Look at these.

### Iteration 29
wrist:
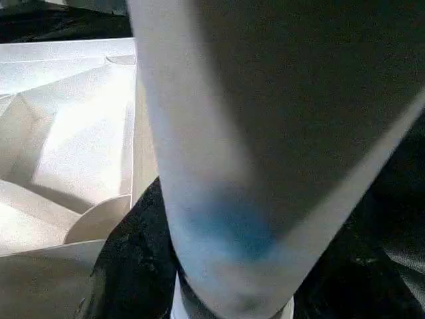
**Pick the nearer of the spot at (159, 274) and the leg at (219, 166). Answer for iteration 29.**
the leg at (219, 166)


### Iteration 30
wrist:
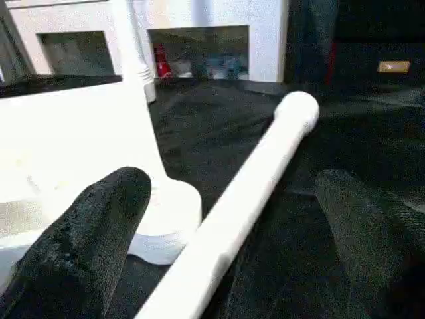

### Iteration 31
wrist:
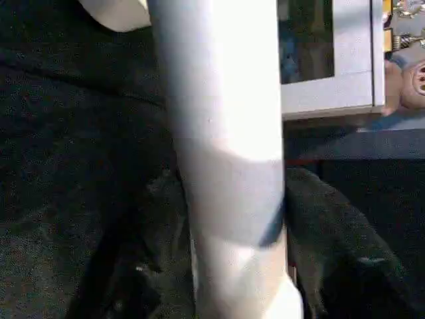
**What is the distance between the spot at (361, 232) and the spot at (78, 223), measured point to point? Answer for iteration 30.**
76mm

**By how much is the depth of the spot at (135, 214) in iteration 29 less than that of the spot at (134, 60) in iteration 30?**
395mm

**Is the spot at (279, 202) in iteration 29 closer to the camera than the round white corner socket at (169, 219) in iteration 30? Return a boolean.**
true

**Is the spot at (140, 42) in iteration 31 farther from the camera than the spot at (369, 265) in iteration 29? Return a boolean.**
true

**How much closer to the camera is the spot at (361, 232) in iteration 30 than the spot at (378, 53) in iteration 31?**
424mm

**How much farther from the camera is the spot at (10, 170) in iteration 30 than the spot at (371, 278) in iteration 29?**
213mm

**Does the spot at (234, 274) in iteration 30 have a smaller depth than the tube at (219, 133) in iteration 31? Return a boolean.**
false

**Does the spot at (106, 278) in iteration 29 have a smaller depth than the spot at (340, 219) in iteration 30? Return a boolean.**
true

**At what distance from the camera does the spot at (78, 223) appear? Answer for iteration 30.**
66mm

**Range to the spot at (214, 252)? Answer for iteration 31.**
95mm

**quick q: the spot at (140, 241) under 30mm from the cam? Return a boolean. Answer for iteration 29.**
false

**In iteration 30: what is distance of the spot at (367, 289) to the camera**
73mm

